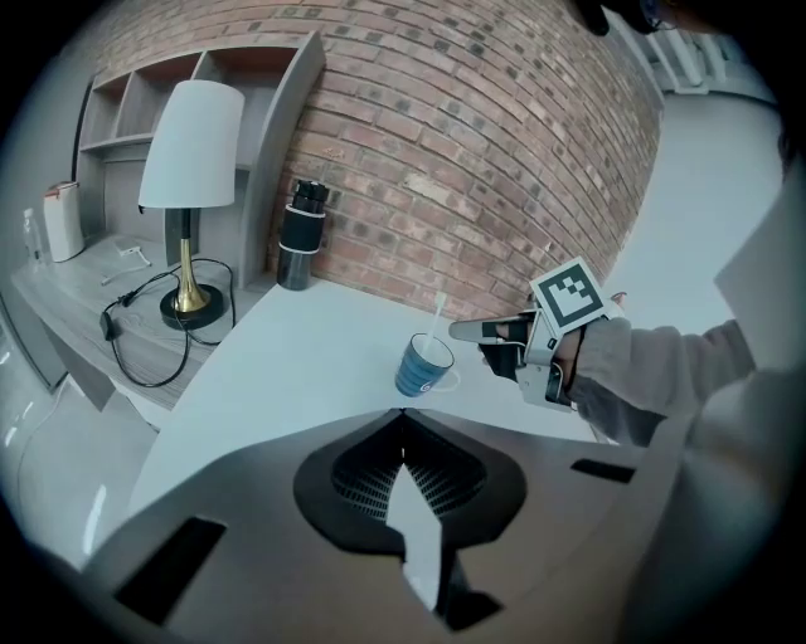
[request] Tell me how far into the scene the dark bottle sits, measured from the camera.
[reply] Approx. 350 mm.
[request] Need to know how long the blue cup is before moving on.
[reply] Approx. 111 mm.
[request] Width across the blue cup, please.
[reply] Approx. 63 mm.
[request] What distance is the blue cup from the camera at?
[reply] Approx. 265 mm.
